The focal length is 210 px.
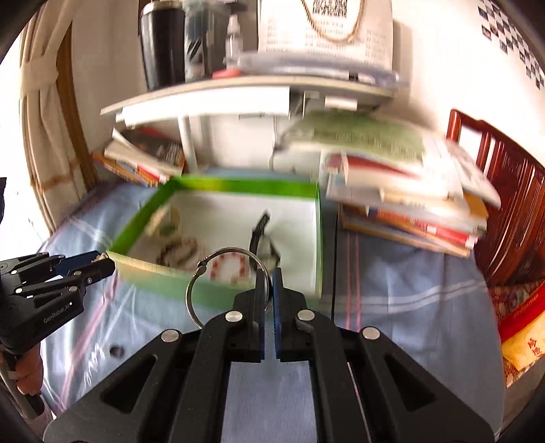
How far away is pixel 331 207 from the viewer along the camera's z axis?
0.395 meters

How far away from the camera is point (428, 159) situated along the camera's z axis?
20.5 cm

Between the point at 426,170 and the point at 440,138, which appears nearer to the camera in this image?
the point at 426,170

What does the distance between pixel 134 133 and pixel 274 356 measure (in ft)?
2.028

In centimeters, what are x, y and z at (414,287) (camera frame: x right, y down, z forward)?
(21.2, 9.7, 24.2)

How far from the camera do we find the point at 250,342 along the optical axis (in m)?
0.068

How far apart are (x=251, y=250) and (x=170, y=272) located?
5.26 inches

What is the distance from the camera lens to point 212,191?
0.375 m

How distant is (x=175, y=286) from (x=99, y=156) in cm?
52.6

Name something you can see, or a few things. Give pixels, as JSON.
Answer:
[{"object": "silver ring", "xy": [227, 283]}]

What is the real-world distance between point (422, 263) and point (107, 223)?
24.75 inches

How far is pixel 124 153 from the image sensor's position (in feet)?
1.303

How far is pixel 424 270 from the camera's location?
0.843 feet

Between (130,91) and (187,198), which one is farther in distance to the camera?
(130,91)

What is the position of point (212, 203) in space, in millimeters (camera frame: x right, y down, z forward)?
(-109, -34, 387)

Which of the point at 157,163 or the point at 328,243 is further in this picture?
the point at 157,163

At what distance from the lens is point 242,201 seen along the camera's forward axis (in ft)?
1.232

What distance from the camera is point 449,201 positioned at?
235mm
